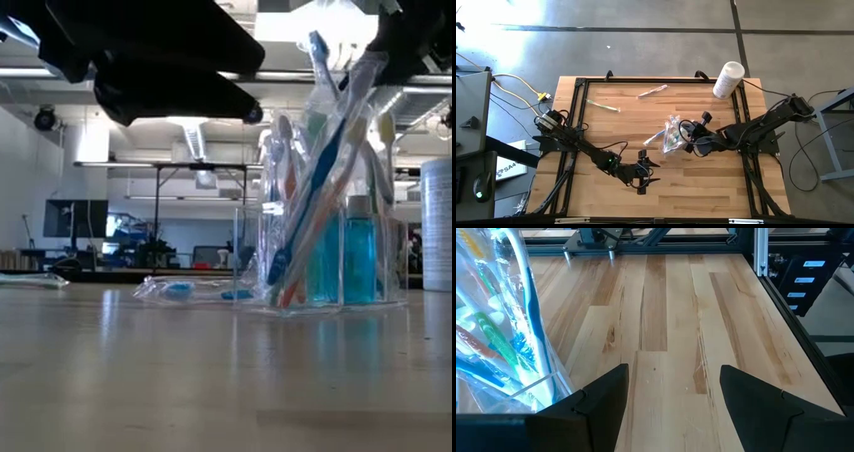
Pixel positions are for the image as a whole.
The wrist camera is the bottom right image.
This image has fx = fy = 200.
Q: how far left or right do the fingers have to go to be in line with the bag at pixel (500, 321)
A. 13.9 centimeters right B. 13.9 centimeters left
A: B. 13.9 centimeters left
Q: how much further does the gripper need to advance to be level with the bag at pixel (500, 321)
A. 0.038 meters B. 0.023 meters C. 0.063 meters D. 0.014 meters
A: C. 0.063 meters
